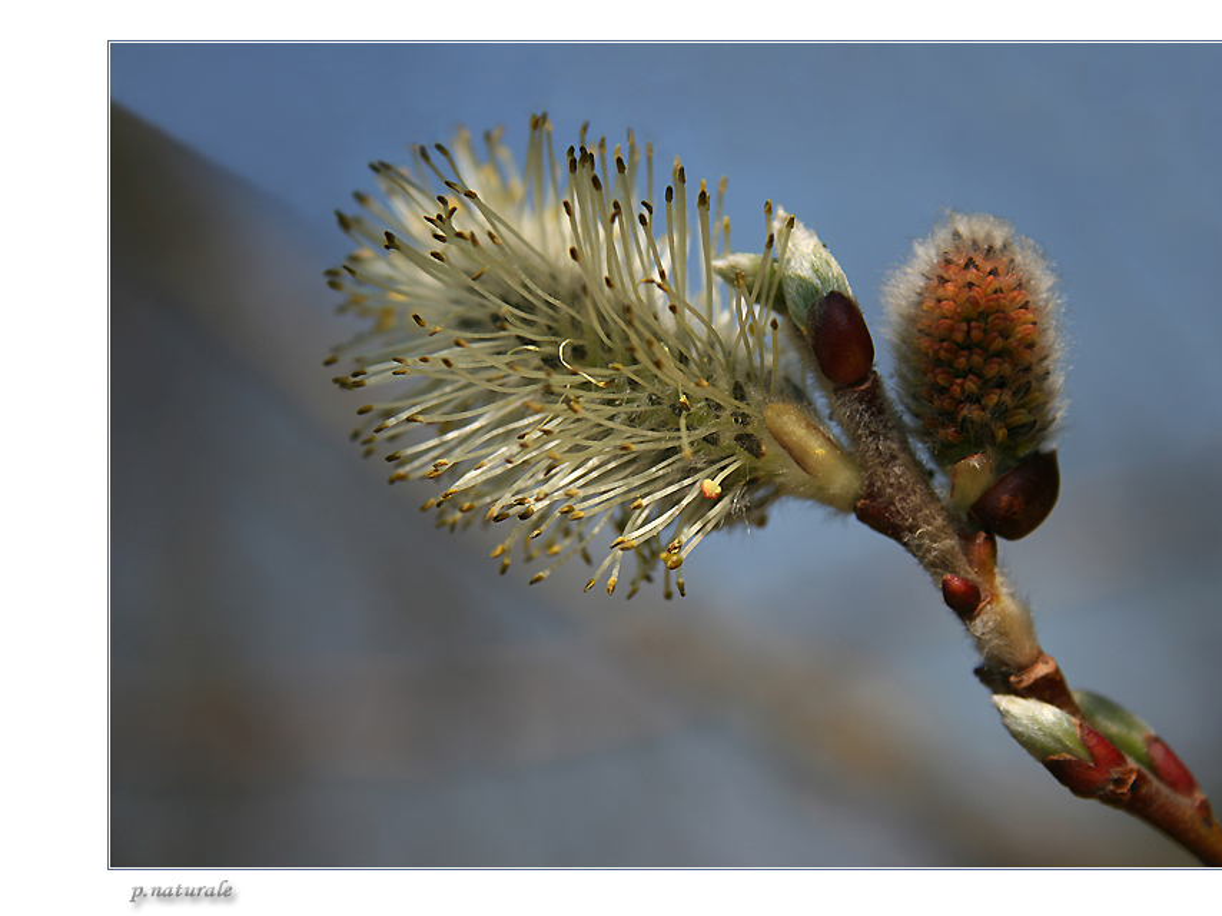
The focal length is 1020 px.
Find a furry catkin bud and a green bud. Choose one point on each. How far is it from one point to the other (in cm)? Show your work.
Furry catkin bud: pixel (976, 342), depth ≈ 5.3 cm
Green bud: pixel (796, 271), depth ≈ 5.6 cm
Offset across the image ≈ 1.0 cm
Depth offset = 5.6 - 5.3 = 0.3 cm
Distance = sqrt(offset across the image^2 + depth offset^2) = sqrt(1.0^2 + 0.3^2) = 1.0 cm
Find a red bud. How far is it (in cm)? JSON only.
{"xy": [840, 339], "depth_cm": 5.5}
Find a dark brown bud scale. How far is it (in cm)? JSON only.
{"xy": [1020, 497], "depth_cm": 5.5}
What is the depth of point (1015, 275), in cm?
5.3
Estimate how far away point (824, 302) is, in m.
0.06
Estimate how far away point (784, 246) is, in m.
0.06
